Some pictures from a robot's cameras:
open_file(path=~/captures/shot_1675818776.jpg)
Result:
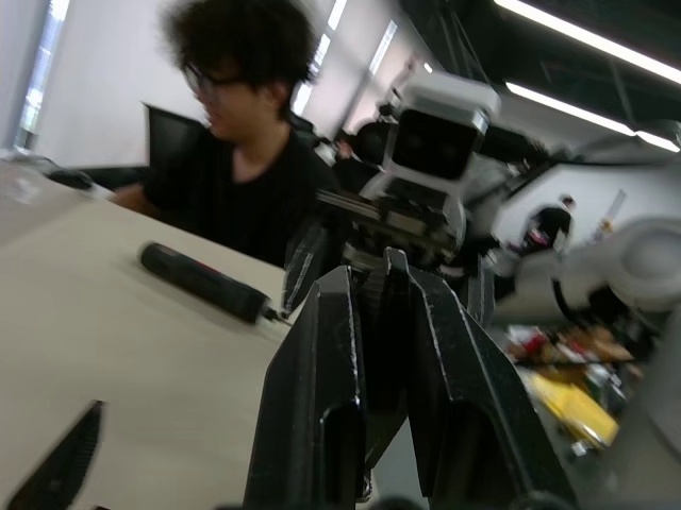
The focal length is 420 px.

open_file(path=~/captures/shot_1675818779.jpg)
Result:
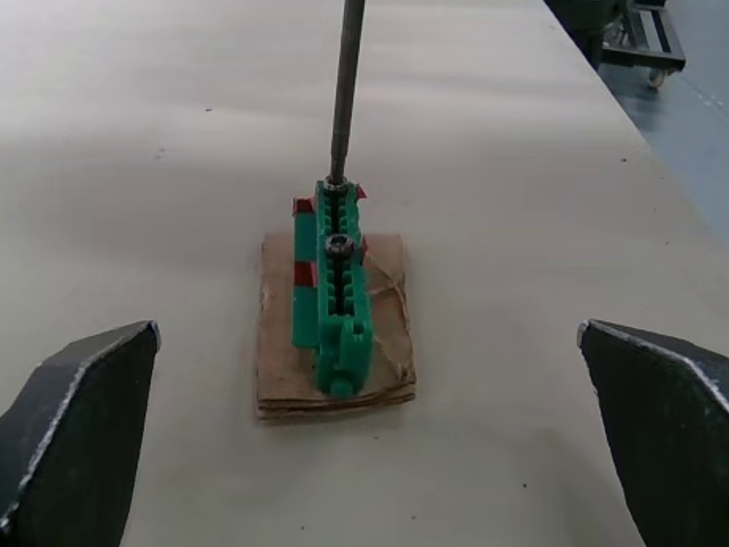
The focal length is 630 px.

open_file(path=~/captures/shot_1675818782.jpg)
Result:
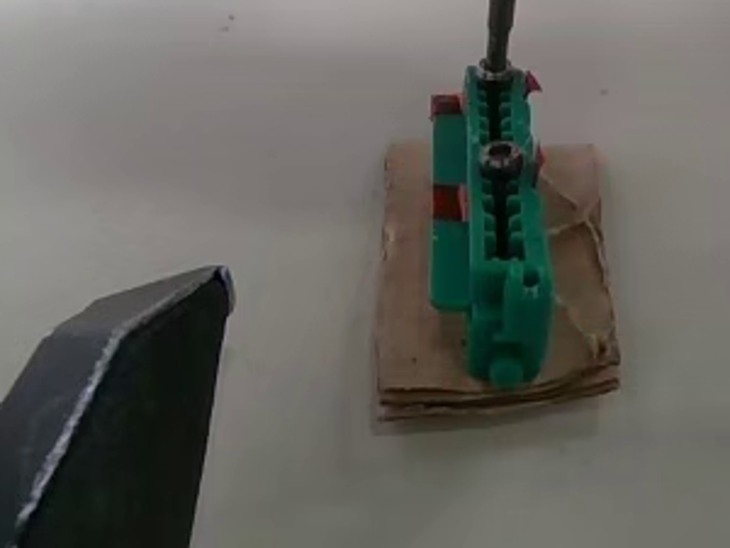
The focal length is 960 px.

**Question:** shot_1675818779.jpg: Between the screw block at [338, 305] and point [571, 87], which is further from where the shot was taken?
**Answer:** point [571, 87]

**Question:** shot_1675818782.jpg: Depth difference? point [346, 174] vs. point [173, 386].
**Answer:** around 0.05 m

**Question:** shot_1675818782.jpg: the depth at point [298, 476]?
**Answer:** around 0.10 m

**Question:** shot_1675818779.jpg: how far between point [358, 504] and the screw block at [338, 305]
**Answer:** around 0.03 m

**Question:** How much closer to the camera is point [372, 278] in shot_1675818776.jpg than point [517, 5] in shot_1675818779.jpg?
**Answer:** 0.19 m

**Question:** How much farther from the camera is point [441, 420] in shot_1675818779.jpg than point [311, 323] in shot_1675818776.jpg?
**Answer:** 0.03 m

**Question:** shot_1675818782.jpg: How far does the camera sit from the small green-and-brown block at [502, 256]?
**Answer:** around 0.10 m

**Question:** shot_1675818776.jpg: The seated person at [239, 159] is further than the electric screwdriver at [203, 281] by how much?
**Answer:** around 0.36 m

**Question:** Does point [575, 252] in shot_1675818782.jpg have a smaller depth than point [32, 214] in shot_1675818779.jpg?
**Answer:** yes

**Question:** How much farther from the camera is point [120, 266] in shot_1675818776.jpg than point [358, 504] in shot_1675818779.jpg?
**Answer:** 0.41 m

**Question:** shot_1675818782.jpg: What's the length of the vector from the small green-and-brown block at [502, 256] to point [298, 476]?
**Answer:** around 0.03 m

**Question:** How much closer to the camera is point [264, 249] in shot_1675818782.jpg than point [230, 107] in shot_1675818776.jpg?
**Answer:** 0.66 m

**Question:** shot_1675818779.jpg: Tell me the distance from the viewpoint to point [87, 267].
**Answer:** around 0.13 m

